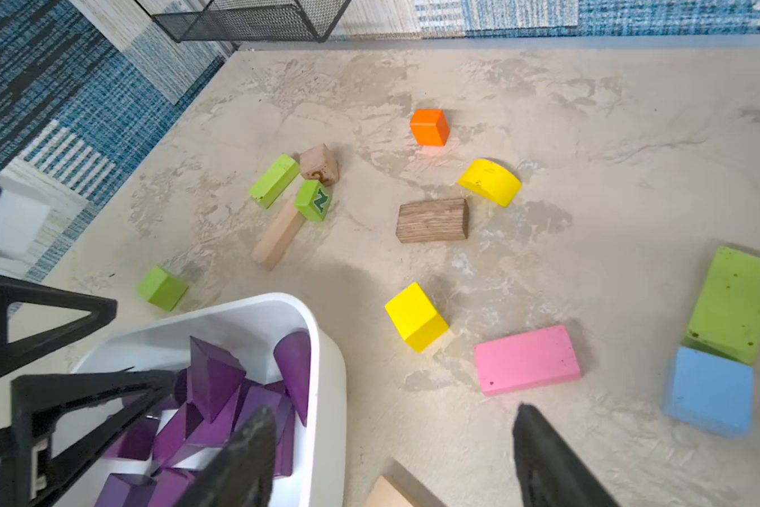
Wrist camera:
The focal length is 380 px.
Taking its longest dimension, the pink bar measures about 2.4 in.
In the real scene, the storage bin @ (330, 378) and the pink bar @ (527, 358) are separated by 5.1 in, point to point.
The storage bin lies at roughly 10.1 in from the camera.
